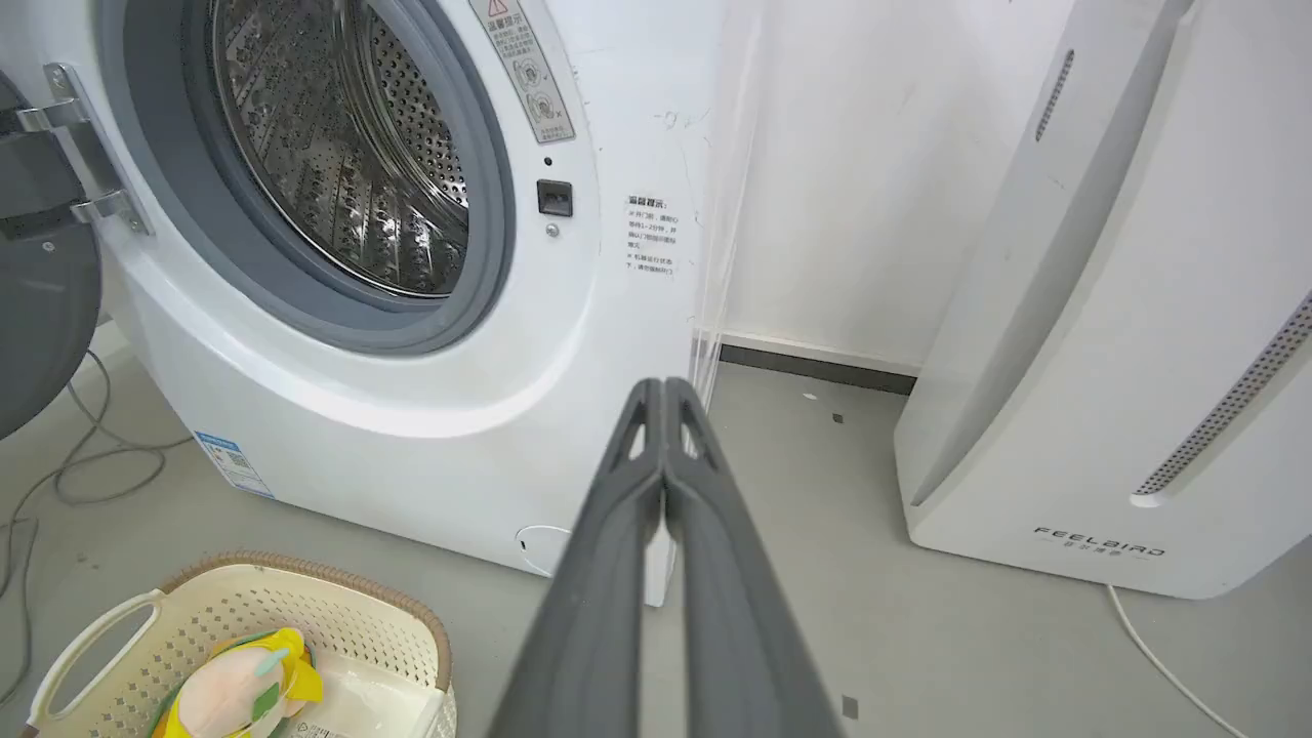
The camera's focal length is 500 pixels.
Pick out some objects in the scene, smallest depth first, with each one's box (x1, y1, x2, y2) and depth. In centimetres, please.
1. white air purifier: [896, 0, 1312, 599]; 44.9 cm
2. beige laundry basket: [23, 551, 456, 738]; 51.4 cm
3. white washing machine: [0, 0, 760, 574]; 69.9 cm

